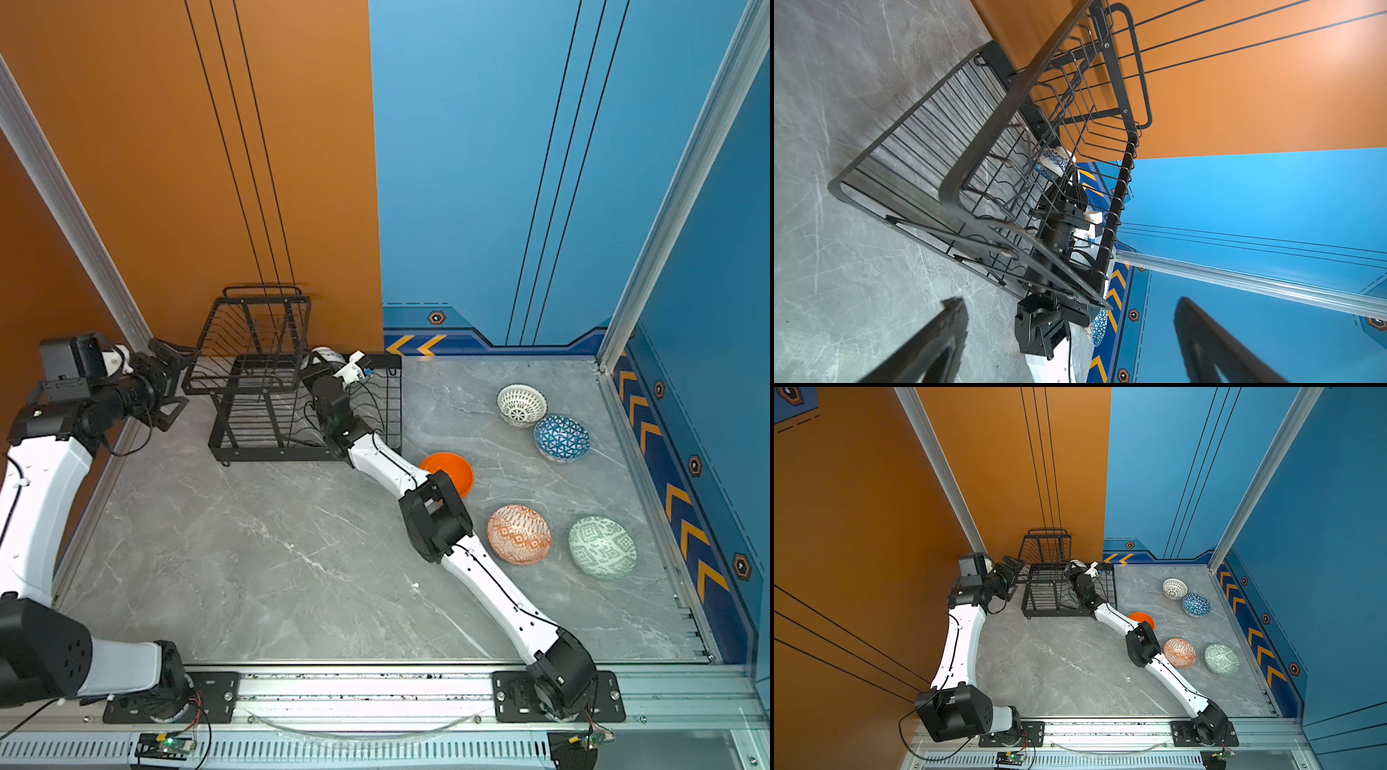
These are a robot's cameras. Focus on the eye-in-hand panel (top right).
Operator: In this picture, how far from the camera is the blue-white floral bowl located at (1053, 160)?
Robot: Around 0.400 meters.
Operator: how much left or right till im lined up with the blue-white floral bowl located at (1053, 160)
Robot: Left: 0.030 meters.
